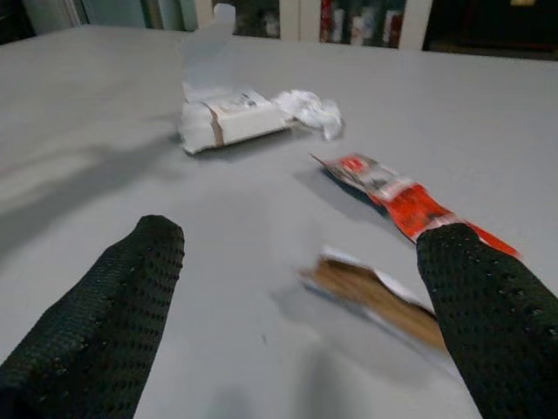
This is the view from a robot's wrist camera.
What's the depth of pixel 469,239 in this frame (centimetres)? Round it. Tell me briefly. 8cm from the camera.
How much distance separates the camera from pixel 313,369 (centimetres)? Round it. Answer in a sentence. The camera is 17cm from pixel 313,369.
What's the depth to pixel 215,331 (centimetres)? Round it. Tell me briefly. About 19cm from the camera.
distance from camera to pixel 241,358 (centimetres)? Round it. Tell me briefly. 17cm.
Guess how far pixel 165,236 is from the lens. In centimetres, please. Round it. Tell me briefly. 9cm.
